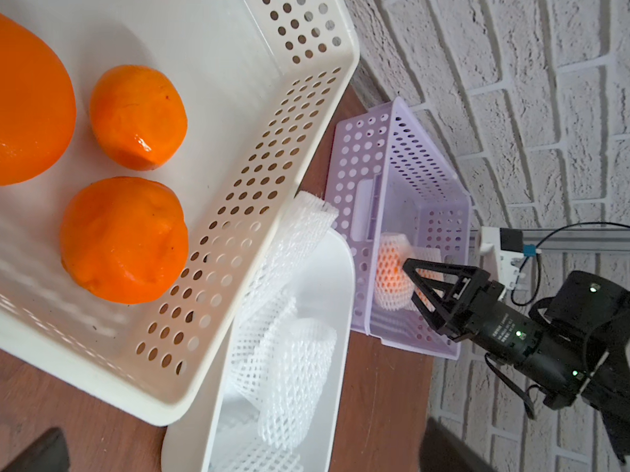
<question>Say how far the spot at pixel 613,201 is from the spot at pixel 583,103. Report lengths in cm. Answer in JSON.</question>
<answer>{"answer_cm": 25.0}</answer>
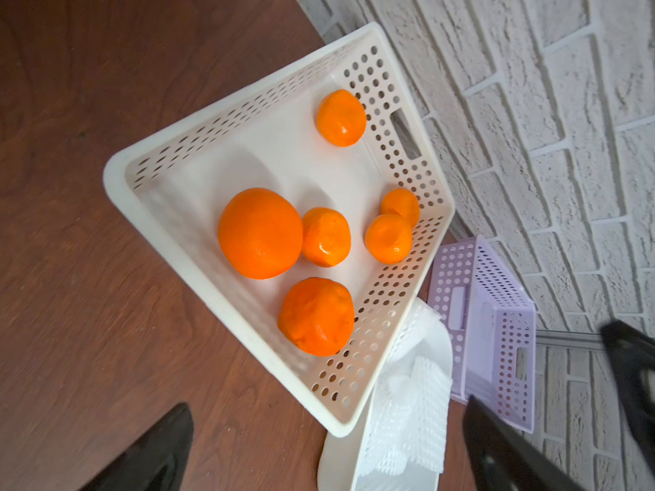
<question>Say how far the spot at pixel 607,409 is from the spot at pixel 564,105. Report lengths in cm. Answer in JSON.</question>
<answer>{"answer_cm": 67.7}</answer>
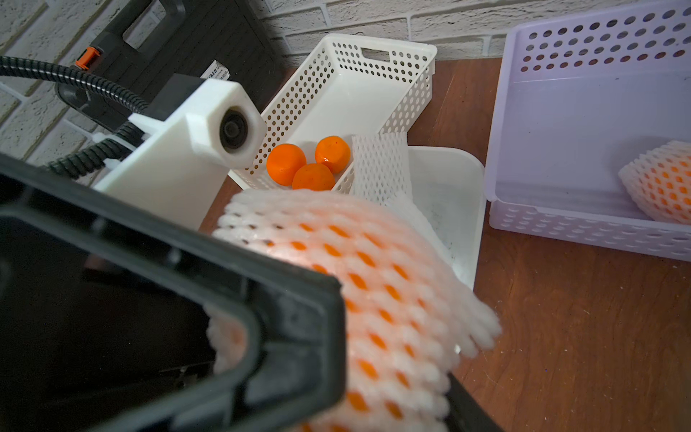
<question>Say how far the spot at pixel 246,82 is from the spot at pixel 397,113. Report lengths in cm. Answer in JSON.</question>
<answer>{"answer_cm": 39.3}</answer>
